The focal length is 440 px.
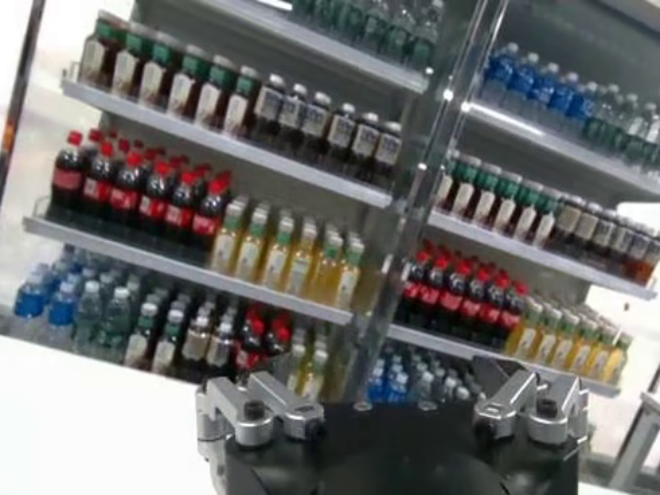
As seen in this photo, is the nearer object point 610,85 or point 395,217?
point 395,217

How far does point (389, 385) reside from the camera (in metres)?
1.349

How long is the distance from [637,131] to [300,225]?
1.121 metres

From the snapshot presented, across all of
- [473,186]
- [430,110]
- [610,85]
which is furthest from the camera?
[610,85]

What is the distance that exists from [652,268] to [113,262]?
5.778 feet

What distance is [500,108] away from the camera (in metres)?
1.326

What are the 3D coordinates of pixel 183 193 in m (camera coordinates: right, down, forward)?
(-0.387, -0.144, 1.206)

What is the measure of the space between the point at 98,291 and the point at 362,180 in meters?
0.775

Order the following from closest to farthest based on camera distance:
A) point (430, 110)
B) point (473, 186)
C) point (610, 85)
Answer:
point (430, 110) < point (473, 186) < point (610, 85)

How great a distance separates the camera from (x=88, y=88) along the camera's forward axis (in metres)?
1.129

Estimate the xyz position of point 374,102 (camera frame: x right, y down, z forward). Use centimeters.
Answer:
(14.1, -45.1, 138.6)

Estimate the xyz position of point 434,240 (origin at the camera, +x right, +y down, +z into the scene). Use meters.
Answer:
(0.382, -0.027, 1.588)

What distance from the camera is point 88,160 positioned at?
117.1cm

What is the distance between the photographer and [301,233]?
1261 millimetres

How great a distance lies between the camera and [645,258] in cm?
141.5

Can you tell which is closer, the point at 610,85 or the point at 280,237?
the point at 280,237

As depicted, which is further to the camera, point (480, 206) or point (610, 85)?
point (610, 85)

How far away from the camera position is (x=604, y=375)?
142.2 centimetres

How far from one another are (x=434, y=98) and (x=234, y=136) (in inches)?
21.45

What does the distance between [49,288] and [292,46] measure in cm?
94.7

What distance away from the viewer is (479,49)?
3.625ft

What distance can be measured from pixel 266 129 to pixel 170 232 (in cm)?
38.0

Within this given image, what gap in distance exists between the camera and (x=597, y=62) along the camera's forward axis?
4.798 ft
